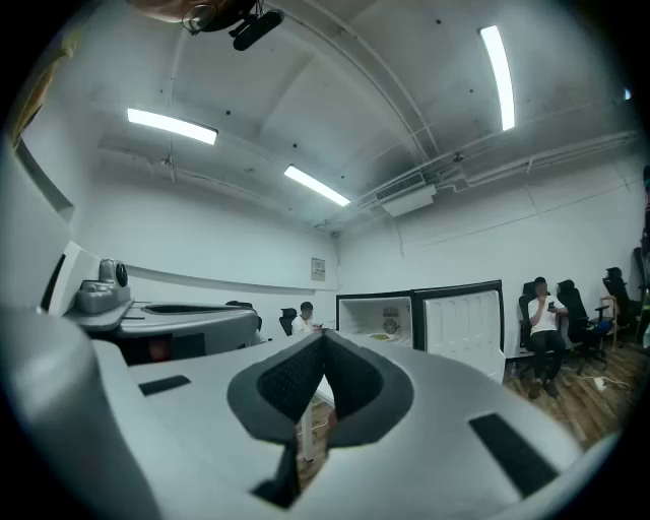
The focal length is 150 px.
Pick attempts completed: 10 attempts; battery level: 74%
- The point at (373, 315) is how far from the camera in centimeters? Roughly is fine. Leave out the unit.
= 82
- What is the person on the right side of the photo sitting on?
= The person on the right is sitting on a black chair.
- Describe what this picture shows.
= A fisheye view of a white-walled room with bright ceiling lights, pale robot-like equipment in the foreground, a large open black-and-white case, and people seated on chairs.
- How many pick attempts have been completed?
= 10 attempts
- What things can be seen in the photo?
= There are ceiling lights, pipes, white walls, black office chairs, seated people, a large open case, pale grey equipment and a wooden-looking floor.
